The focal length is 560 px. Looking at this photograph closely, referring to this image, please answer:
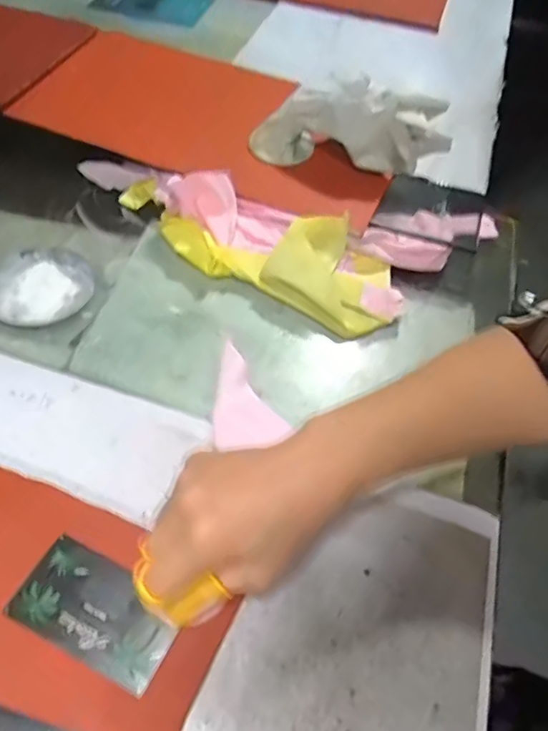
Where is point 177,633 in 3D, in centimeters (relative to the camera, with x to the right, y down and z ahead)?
(-5.1, 14.1, 29.3)

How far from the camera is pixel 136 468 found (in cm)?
36.2

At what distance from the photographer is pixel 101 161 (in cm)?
54.9

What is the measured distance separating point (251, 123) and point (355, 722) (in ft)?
1.90

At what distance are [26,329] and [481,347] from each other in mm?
330

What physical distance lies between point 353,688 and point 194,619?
0.09 m

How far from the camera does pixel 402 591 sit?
1.061 ft

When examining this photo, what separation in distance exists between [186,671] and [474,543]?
0.18 meters

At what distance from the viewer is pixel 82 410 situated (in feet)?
1.26

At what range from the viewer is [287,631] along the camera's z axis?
1.010 ft

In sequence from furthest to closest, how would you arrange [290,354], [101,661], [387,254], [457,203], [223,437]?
[457,203] → [387,254] → [290,354] → [223,437] → [101,661]

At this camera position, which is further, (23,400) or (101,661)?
(23,400)

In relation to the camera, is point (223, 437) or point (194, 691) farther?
point (223, 437)

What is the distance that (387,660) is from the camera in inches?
11.86

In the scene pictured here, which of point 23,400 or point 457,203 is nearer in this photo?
point 23,400

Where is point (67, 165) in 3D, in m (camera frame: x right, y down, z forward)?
(-0.203, -0.196, 0.547)

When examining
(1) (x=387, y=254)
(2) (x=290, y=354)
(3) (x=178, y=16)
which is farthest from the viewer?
(3) (x=178, y=16)

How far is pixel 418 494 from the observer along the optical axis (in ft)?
1.18

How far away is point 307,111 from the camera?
20.13 inches

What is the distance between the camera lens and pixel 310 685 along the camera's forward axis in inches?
11.50

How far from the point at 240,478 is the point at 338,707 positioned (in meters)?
0.13

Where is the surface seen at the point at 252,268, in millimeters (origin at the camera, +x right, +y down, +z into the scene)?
(-18, -81, 468)

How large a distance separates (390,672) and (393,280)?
0.31 meters
